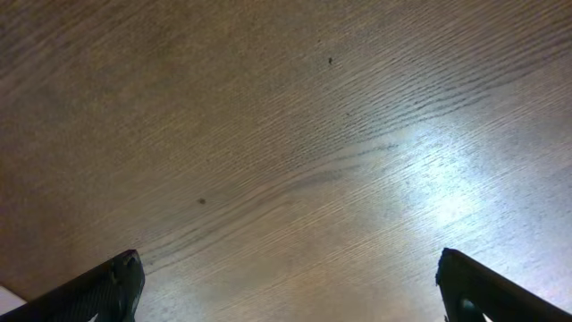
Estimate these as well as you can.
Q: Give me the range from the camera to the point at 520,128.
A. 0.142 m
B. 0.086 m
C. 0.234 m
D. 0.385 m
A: C
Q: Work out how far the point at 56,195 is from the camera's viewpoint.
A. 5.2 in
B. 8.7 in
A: B
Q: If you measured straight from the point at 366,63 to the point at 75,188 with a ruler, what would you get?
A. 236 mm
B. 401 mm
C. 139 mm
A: A
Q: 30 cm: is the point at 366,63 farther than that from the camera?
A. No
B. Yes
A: A
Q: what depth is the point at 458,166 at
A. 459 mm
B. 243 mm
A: B
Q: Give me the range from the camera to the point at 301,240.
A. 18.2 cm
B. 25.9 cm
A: B
